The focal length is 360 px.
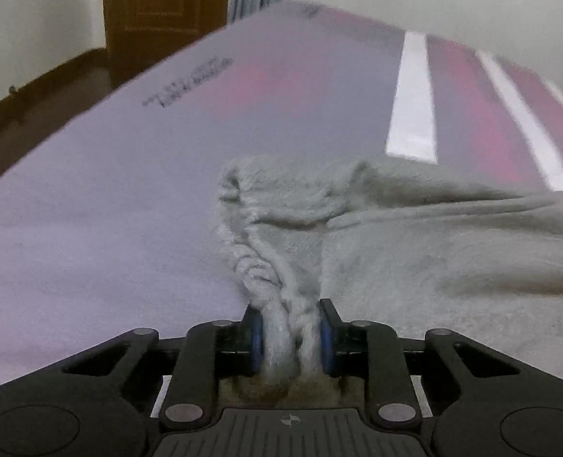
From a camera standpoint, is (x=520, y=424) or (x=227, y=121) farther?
(x=227, y=121)

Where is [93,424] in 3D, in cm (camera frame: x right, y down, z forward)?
(-3.3, 3.5, 5.0)

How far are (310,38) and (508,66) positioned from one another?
21.72 inches

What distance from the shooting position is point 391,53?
1.837 ft

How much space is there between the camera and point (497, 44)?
1246mm

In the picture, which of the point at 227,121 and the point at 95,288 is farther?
the point at 227,121

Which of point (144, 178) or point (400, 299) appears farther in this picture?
point (144, 178)

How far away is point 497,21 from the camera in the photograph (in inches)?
46.48

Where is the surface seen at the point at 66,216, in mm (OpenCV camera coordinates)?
(-144, -7, 210)

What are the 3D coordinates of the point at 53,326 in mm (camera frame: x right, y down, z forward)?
(-119, 52, 155)

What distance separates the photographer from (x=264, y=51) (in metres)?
0.47

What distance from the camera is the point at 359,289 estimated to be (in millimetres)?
162

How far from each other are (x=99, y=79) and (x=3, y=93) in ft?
1.85

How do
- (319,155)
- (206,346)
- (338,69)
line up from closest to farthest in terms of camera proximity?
(206,346) < (319,155) < (338,69)

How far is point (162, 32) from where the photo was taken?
1.63 m

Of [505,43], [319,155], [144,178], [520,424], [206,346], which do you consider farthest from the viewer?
[505,43]

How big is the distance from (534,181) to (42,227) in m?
0.44

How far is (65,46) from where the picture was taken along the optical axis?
5.165 ft

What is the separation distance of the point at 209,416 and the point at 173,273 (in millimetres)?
141

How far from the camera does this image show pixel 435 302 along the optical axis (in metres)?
0.16

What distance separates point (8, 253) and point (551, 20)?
1.90 m

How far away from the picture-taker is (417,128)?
34.8 cm

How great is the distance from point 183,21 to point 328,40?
54.21 inches
